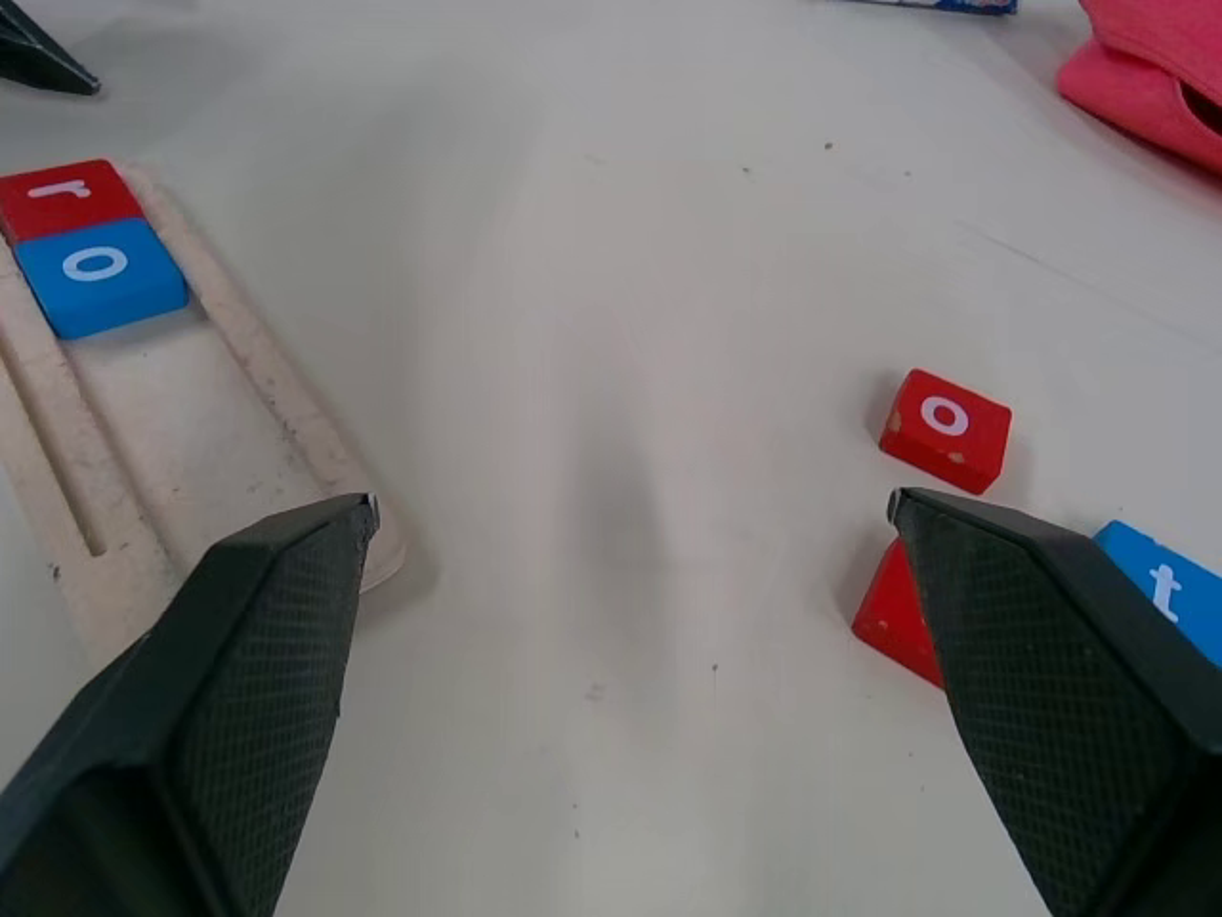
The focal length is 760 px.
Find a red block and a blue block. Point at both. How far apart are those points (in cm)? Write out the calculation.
Red block: pixel (948, 430), depth: about 20.4 cm
Blue block: pixel (107, 276), depth: about 19.4 cm
Gap in the image plane: about 22.5 cm
Depth gap = 20.4 - 19.4 = 1.0 cm
Straight-line distance = sqrt(gap in the image plane^2 + depth gap^2) = sqrt(22.5^2 + 1.0^2) = 22.5 cm
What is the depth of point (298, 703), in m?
0.08
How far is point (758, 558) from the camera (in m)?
0.19
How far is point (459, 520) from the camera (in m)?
0.18
